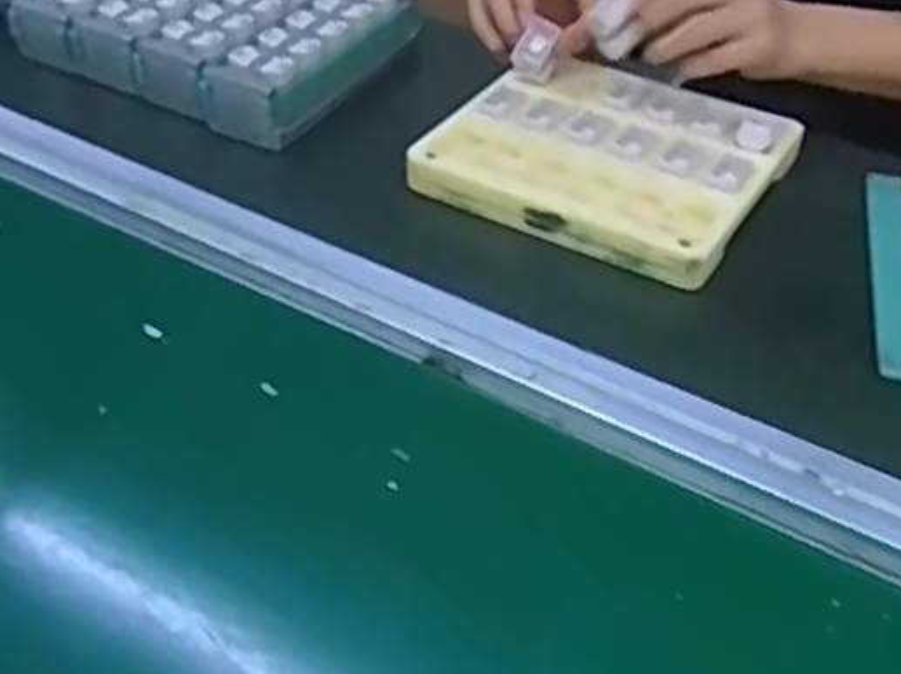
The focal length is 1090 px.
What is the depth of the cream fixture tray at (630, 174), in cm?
68.9
